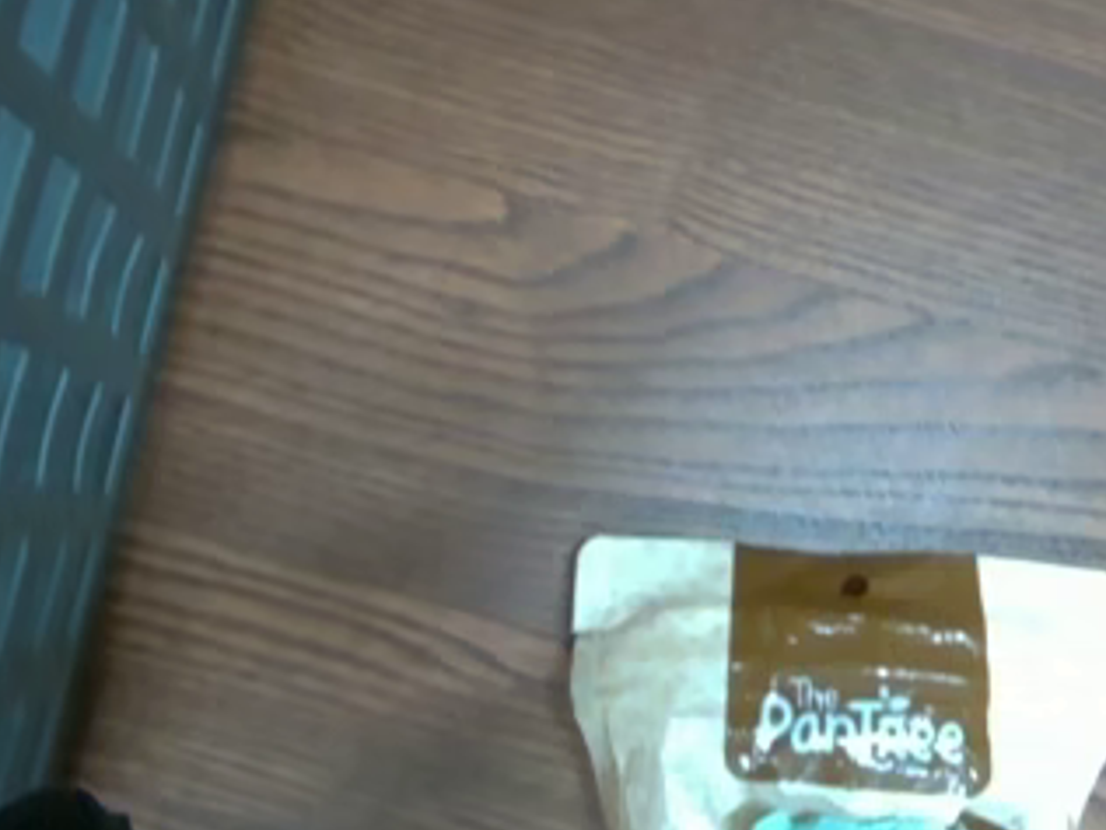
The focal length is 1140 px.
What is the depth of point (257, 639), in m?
0.33
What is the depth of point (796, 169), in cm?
34.9
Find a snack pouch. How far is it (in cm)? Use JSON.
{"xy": [848, 712], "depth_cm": 29.6}
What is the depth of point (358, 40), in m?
0.35
